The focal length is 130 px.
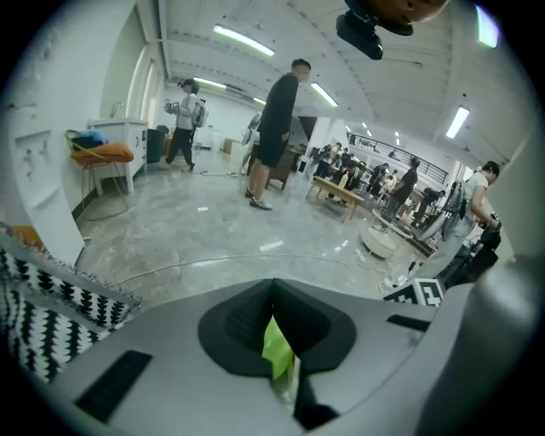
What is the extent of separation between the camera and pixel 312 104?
3999 mm

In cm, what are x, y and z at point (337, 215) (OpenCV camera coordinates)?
(125.9, -1.3, 224.2)

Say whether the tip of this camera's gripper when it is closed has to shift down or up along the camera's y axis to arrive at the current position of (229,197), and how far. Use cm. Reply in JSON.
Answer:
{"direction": "up", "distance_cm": 29.9}

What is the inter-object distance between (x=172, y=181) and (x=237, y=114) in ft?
16.74

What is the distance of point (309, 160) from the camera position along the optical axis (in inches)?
188.78

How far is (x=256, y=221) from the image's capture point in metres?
1.31

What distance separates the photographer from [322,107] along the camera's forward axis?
395.9cm

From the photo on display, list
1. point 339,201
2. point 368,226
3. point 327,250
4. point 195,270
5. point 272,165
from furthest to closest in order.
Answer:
point 339,201 > point 368,226 > point 272,165 > point 327,250 > point 195,270

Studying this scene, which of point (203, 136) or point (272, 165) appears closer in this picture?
point (272, 165)

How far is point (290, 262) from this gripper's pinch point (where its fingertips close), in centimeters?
90.6

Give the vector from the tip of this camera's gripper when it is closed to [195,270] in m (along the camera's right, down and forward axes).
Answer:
(-0.448, 0.271, 0.559)

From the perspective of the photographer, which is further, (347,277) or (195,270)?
(347,277)

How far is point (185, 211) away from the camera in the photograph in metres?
1.11

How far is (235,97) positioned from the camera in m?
4.29

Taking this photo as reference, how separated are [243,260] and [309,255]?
578mm

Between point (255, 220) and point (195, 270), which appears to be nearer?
point (195, 270)

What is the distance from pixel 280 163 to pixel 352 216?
1.72 meters

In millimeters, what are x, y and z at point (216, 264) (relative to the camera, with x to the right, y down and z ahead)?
(-336, 308, 754)

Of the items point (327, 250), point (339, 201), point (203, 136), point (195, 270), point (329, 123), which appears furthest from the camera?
point (203, 136)

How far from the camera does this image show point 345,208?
2.84 metres

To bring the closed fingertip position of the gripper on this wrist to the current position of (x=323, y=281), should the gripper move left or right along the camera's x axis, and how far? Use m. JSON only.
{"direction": "right", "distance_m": 0.386}

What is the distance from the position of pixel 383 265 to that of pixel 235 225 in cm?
177.6

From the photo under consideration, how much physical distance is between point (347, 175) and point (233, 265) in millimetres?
2404

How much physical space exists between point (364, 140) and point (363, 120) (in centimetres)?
148.7

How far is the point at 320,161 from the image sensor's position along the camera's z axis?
423.0 cm

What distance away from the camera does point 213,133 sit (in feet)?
16.16

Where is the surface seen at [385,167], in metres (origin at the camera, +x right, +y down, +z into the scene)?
(4.709, -1.982, 4.050)
